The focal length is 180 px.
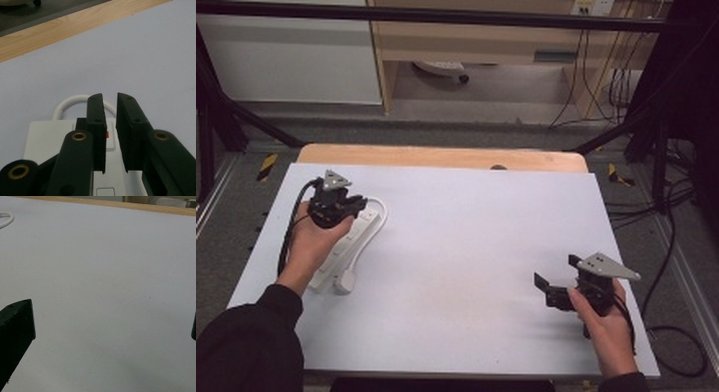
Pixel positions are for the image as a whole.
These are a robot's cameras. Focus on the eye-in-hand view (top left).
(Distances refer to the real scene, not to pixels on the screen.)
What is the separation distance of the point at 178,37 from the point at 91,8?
0.188 meters

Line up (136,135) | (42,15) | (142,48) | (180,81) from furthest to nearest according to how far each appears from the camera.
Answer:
(42,15), (142,48), (180,81), (136,135)

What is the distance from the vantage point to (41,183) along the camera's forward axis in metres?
0.063

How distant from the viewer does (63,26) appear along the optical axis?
0.334 metres

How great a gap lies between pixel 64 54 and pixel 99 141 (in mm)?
208

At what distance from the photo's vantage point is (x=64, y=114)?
0.205 metres

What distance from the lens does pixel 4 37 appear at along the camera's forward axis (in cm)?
32.2

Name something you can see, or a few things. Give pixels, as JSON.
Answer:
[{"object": "red-marked switch", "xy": [107, 135]}]

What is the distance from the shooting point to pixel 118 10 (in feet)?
1.176

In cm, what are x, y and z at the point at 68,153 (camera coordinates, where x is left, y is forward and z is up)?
(1.1, 6.3, -2.0)

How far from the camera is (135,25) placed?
300 millimetres

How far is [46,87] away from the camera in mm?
227

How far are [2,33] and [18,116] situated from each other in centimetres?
139.4

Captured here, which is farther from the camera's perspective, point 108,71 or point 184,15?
point 184,15

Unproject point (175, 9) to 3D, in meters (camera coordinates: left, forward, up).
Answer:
(-0.139, 0.324, 0.161)

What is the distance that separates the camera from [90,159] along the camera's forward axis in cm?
6.0

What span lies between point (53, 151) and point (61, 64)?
0.447 feet

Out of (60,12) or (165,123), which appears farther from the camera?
(60,12)
